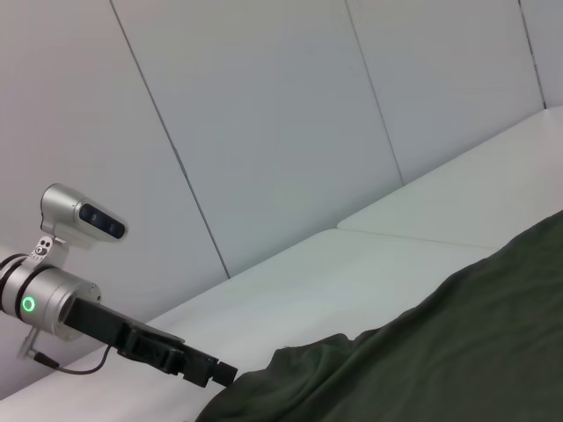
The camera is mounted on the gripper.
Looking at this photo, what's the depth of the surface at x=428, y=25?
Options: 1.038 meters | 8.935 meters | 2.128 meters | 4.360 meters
1.038 meters

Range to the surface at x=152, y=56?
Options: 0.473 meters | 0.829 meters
0.829 meters

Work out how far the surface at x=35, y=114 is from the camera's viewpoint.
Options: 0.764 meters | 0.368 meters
0.764 meters

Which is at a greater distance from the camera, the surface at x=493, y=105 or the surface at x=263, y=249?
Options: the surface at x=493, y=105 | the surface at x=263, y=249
the surface at x=493, y=105

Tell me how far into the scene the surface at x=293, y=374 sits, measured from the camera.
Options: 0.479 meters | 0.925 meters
0.479 meters

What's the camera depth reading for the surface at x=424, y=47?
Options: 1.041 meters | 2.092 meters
1.041 meters

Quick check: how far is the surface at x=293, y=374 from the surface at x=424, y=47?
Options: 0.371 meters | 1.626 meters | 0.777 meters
0.777 meters

